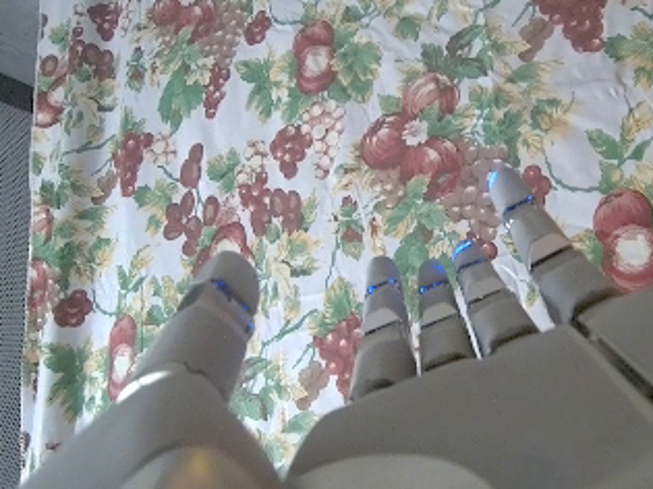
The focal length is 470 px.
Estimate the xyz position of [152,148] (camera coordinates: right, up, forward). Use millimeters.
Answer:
(-223, 119, 694)

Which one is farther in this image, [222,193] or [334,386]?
[222,193]

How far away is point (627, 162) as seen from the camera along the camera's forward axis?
39.8 cm

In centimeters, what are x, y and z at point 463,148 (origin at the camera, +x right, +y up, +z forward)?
(14.9, 9.5, 48.0)

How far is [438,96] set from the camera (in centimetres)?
50.6

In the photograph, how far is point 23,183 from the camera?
5.019 feet

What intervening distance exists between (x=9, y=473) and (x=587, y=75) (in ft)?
5.047

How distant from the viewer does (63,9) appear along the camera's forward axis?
84.5 cm

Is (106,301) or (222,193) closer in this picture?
(222,193)

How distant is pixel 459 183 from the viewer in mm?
475

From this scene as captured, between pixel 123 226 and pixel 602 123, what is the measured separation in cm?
60.3

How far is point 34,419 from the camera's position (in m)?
0.686

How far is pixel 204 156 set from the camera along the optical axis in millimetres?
648

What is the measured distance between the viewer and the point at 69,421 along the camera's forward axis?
0.656 meters

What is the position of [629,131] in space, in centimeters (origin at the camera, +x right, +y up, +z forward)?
(29.5, 10.2, 40.2)

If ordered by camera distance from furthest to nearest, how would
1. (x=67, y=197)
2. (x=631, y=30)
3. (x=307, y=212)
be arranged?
(x=67, y=197)
(x=307, y=212)
(x=631, y=30)

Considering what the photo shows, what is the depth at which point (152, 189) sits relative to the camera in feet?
2.224

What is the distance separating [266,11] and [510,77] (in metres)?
0.347

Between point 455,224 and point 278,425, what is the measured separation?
0.272 metres

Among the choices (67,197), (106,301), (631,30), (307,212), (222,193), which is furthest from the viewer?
(67,197)

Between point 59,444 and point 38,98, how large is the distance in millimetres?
478

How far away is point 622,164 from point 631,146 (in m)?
0.019
